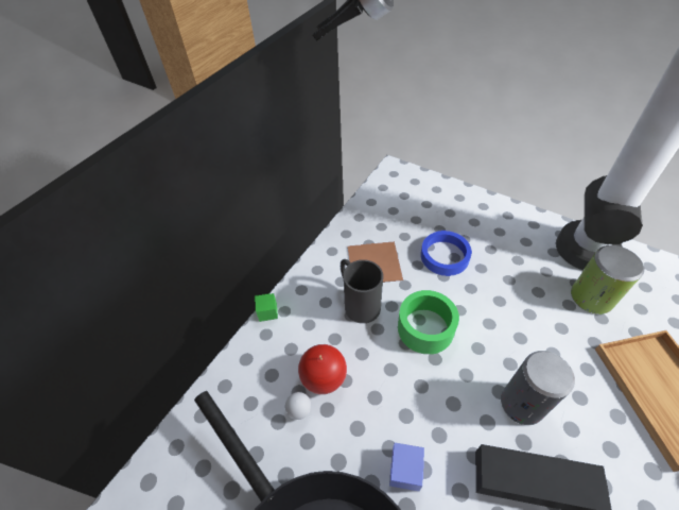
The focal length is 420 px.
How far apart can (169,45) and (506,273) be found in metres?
2.003

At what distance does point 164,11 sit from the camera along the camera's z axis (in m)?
1.916

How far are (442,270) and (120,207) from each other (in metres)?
0.555

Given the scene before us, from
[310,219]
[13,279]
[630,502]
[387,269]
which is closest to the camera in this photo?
[13,279]

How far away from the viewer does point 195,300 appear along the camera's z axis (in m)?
0.846

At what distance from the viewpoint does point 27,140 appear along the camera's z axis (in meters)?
2.209

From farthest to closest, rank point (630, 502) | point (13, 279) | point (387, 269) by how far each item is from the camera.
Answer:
1. point (387, 269)
2. point (630, 502)
3. point (13, 279)

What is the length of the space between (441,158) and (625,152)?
1377mm

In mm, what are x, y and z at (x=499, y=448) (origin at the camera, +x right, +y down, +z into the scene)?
(220, 267, 582)

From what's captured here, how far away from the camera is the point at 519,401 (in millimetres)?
595

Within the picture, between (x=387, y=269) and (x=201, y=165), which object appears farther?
(x=387, y=269)

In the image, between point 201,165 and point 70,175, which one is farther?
point 201,165

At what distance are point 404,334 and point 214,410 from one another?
31.8 centimetres

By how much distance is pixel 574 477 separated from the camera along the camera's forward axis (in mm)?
557

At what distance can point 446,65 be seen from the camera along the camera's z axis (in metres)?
2.543

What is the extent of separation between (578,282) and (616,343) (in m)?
0.115

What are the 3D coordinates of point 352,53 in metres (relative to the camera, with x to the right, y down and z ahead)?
(0.084, -1.274, 2.675)

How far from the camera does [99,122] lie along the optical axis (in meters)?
2.290

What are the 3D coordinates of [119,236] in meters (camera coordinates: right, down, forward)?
(-0.325, -0.027, 0.624)

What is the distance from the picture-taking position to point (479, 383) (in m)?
0.679

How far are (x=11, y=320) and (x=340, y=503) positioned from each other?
49.0cm

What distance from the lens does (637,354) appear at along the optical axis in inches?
27.44
